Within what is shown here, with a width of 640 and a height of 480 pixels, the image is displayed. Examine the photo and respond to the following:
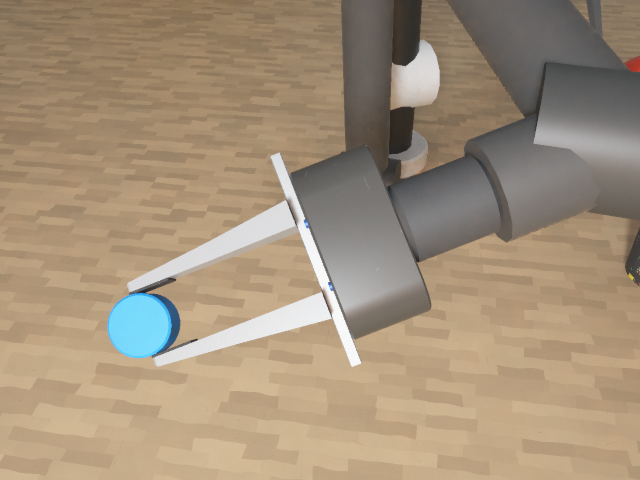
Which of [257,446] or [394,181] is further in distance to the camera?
[394,181]

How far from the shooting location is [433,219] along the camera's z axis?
0.322 meters

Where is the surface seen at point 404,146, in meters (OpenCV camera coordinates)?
(0.141, -0.156, 1.087)

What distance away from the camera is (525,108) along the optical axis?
0.366 metres

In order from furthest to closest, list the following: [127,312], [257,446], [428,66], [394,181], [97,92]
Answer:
[97,92] → [428,66] → [394,181] → [257,446] → [127,312]

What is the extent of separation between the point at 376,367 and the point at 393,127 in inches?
17.29

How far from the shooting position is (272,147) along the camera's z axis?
117.3 centimetres

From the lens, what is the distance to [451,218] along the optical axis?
1.057 ft

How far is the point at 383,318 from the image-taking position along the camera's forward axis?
0.325 m

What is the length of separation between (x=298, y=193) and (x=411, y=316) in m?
0.085

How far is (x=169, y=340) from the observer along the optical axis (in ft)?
1.107

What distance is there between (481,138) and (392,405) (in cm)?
46.4

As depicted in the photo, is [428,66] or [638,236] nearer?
[638,236]

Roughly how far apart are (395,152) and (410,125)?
5.0cm

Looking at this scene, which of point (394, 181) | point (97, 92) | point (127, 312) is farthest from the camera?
point (97, 92)

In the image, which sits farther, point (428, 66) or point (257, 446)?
point (428, 66)

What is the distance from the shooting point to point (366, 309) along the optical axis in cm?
32.1

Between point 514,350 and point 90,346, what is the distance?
521 mm

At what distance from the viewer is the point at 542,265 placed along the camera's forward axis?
0.918 m

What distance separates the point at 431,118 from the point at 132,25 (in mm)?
847

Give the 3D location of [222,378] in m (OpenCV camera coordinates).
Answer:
(-0.114, 0.162, 0.763)

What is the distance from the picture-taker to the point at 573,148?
314 mm

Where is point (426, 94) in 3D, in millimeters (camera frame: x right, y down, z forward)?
(168, -229, 1024)
